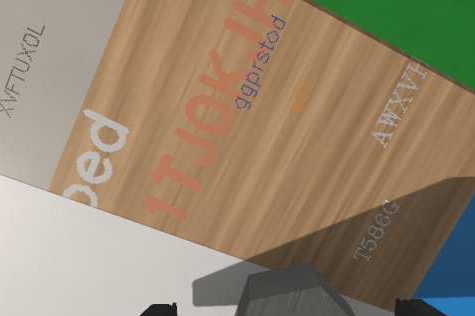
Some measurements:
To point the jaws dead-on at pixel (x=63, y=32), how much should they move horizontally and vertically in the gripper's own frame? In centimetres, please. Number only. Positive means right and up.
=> (-7.0, +8.9)
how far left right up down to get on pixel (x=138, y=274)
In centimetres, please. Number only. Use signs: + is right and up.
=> (-5.1, +0.9)
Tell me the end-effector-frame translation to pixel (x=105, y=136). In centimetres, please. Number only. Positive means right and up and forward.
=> (-5.9, +5.7, +1.3)
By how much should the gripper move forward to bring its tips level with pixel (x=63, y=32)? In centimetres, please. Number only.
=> 1.4
